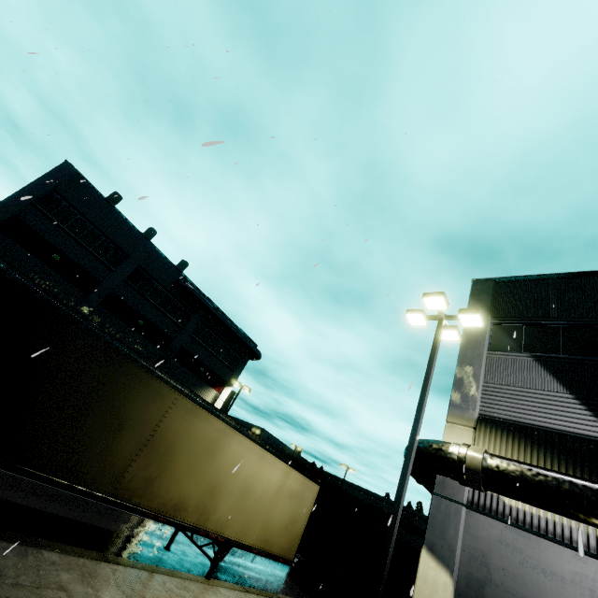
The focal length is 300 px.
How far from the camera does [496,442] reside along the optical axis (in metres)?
10.3

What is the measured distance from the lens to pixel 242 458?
363 inches

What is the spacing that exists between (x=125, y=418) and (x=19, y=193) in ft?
77.5

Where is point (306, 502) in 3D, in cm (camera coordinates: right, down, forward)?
(30, 770, 1134)

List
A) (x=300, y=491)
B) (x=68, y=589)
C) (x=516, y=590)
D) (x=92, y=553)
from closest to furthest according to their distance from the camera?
(x=68, y=589), (x=92, y=553), (x=516, y=590), (x=300, y=491)

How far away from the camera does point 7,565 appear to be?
4.83 meters

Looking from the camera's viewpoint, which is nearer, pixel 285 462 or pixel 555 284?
pixel 285 462

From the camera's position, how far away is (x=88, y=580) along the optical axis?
219 inches

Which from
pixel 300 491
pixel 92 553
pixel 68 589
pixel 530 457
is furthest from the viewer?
pixel 300 491

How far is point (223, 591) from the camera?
27.3 feet

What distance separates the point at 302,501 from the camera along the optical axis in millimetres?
11148

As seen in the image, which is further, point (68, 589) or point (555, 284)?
point (555, 284)

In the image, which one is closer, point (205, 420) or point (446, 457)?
point (205, 420)

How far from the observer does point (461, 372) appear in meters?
12.3

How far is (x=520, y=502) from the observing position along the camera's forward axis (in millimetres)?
8273

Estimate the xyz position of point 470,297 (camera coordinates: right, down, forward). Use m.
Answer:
(8.31, -0.07, 14.50)

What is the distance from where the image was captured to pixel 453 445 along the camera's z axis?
956 centimetres

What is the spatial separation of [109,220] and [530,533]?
103 ft

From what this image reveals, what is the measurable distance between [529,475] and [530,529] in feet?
5.47

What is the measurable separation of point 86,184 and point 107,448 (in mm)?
25379

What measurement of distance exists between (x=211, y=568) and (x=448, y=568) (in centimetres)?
685

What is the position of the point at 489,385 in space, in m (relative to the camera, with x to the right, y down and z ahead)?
(7.38, 3.35, 11.60)

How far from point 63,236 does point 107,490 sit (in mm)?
23463
